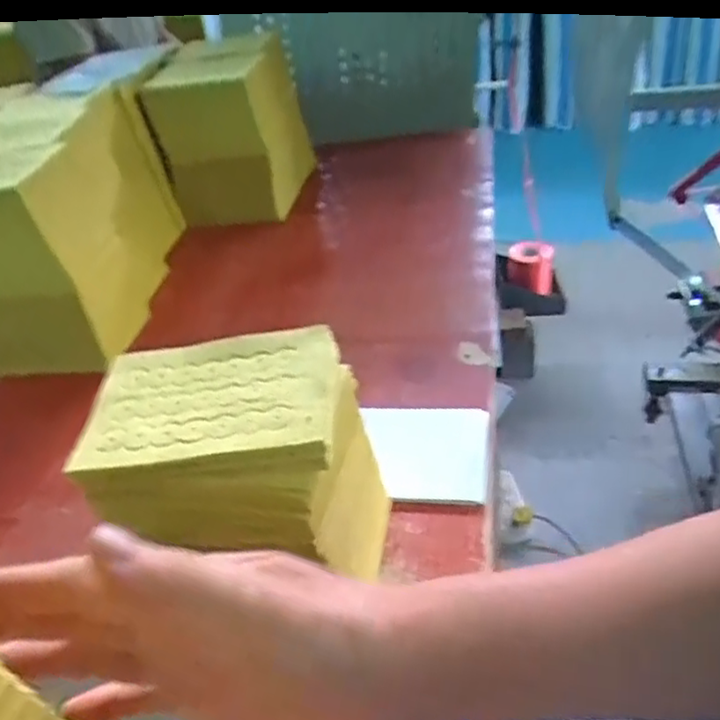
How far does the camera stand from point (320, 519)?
41.2 centimetres

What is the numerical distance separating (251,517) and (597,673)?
0.215 metres

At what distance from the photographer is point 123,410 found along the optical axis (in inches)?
17.47

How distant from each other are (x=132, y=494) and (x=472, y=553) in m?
0.253

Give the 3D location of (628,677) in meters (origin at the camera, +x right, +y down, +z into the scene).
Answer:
(0.113, 0.134, 0.283)

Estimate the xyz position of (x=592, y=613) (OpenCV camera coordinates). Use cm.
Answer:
(9.6, 10.4, 27.6)

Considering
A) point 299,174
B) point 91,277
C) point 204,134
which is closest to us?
point 91,277

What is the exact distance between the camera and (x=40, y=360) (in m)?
0.752

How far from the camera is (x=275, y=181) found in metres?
0.982

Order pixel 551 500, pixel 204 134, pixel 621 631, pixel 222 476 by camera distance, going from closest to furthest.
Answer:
1. pixel 621 631
2. pixel 222 476
3. pixel 204 134
4. pixel 551 500

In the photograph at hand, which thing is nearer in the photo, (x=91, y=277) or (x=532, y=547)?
(x=91, y=277)

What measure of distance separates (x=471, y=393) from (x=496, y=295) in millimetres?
1209

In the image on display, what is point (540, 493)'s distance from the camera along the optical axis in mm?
1772

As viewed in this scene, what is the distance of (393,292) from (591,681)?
0.595 metres

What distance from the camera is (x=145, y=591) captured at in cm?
21.7

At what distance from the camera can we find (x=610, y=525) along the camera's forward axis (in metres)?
1.773

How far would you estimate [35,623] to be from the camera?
0.810 feet

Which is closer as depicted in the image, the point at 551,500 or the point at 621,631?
the point at 621,631

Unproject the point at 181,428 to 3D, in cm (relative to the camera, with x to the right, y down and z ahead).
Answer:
(-11.4, 4.4, 42.8)

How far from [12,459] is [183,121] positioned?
0.508 meters

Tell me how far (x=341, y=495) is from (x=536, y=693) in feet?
0.669

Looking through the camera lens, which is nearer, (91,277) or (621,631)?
(621,631)

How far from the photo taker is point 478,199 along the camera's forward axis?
0.965 metres
